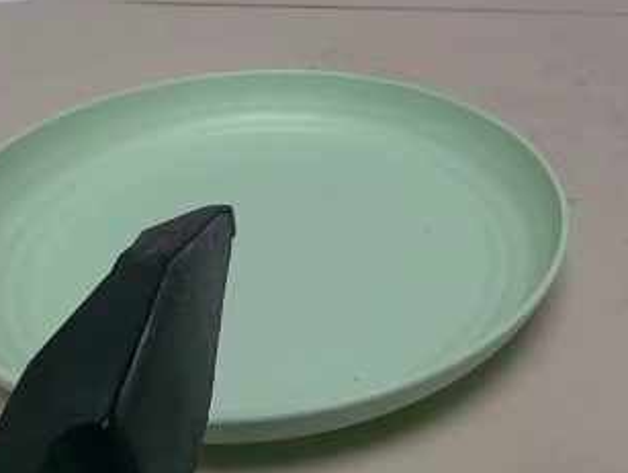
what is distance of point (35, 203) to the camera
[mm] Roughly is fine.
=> Its depth is about 293 millimeters.
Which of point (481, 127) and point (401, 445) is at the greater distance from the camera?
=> Point (481, 127) is more distant.
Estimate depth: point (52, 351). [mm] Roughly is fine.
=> Roughly 89 millimeters.
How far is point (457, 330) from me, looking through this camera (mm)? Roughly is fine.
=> Depth: 229 millimeters.
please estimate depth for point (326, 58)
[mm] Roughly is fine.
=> I'd say 430 millimeters.
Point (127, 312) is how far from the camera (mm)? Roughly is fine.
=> The camera is 93 millimeters from point (127, 312).
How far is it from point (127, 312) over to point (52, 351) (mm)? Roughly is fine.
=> roughly 9 millimeters
